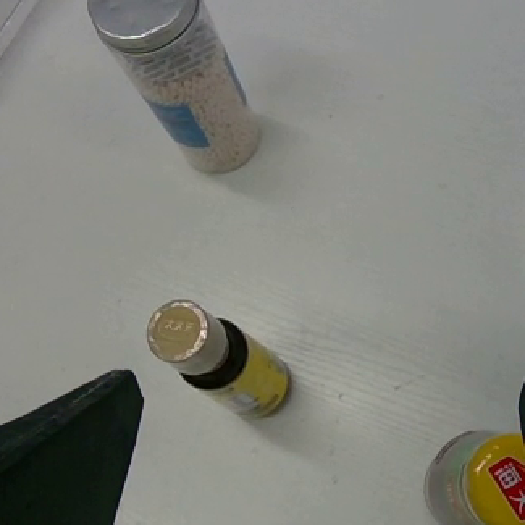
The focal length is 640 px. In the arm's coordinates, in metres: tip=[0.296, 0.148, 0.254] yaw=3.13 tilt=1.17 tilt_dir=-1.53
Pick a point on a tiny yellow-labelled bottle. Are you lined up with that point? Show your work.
Tiny yellow-labelled bottle: at (218, 359)
Going straight down, the gripper lands at: (382, 455)
Error right in the image ≈ -0.065 m
Error up in the image ≈ 0.035 m
Image right, in the arm's axes = (cos(yaw), sin(yaw)) = (cos(3.13), sin(3.13)) = (-1.000, 0.012)
Image up, in the arm's axes = (-sin(yaw), cos(yaw)) = (-0.012, -1.000)
Move = error right * image right + error up * image up = -0.065 * (-1.000, 0.012) + 0.035 * (-0.012, -1.000) = (0.065, -0.036) m
Goal = tip + move = (0.296, 0.148) + (0.065, -0.036) = (0.361, 0.112) m
Length of the move = sqrt(0.065^2 + (-0.036)^2) = 0.074 m
Lined up (within 0.02 m)? 0.074 >= 0.02, so no
